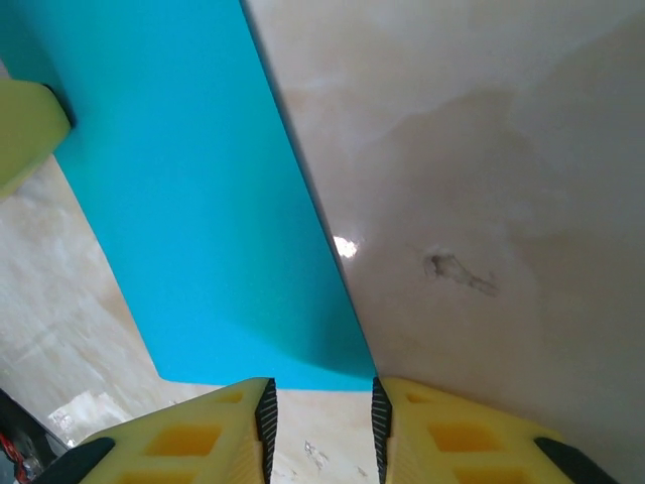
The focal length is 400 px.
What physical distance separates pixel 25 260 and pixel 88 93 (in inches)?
4.89

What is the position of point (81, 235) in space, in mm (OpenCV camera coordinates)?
(-92, -4, 150)

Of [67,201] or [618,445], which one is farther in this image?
[67,201]

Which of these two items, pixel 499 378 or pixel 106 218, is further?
pixel 106 218

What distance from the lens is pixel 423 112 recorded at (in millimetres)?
65

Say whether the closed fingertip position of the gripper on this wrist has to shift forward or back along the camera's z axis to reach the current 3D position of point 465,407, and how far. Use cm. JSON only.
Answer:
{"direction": "back", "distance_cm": 2.0}

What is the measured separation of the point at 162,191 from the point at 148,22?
0.04m

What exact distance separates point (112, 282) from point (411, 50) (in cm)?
13.6

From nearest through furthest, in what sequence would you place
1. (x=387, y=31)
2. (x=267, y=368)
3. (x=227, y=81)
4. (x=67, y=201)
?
(x=387, y=31), (x=227, y=81), (x=267, y=368), (x=67, y=201)

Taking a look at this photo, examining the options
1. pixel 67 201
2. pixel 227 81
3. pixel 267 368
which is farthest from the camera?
pixel 67 201

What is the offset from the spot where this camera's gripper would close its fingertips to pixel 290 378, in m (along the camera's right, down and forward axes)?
(-0.010, 0.002, 0.018)

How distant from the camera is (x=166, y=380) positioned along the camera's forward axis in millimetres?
157

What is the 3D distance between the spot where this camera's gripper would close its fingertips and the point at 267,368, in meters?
0.03

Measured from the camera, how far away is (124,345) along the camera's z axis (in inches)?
6.55

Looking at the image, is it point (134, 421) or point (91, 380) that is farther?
point (91, 380)

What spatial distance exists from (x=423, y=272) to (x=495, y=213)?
0.059 ft

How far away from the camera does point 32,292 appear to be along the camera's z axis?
20.5 cm

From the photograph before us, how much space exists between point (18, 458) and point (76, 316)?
307 mm

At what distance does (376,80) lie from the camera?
6.8 centimetres

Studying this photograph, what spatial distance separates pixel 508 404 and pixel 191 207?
0.289ft

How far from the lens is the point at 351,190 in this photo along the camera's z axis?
79mm

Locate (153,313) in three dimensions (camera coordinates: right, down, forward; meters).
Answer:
(-0.060, 0.024, 0.141)

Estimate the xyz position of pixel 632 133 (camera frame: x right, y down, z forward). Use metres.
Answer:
(0.041, -0.015, 0.052)

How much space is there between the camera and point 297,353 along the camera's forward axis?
0.10 meters

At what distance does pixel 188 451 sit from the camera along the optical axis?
0.238 feet

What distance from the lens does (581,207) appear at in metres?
0.06

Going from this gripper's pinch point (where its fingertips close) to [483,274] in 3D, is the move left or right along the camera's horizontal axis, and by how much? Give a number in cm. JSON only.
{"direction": "right", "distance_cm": 2.8}
